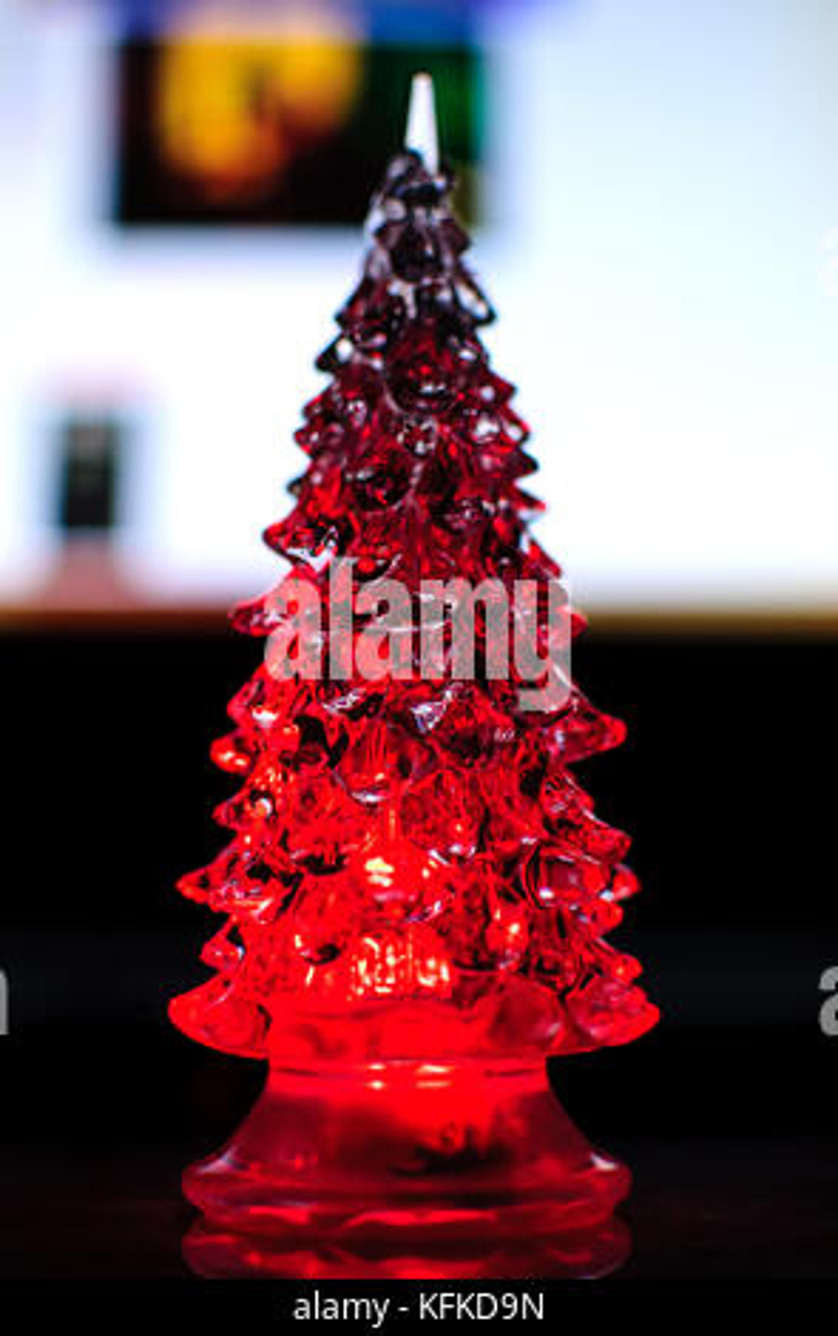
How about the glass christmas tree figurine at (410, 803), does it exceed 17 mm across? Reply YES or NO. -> YES
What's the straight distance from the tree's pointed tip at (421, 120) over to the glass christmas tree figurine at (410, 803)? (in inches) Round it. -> 3 in
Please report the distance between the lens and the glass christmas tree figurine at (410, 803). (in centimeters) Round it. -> 25 cm
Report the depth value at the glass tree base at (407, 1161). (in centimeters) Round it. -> 24 cm
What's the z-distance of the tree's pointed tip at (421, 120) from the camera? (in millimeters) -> 264 mm
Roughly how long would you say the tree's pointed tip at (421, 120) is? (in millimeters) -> 11 mm
